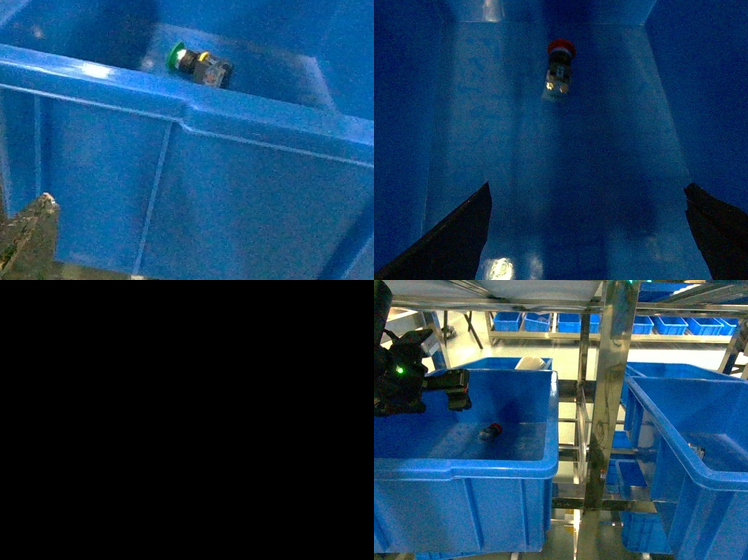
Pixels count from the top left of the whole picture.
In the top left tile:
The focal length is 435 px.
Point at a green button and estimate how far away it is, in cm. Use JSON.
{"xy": [197, 63], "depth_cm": 52.7}
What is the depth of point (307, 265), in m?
0.286
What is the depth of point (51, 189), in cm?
25.9
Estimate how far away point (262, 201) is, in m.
0.251
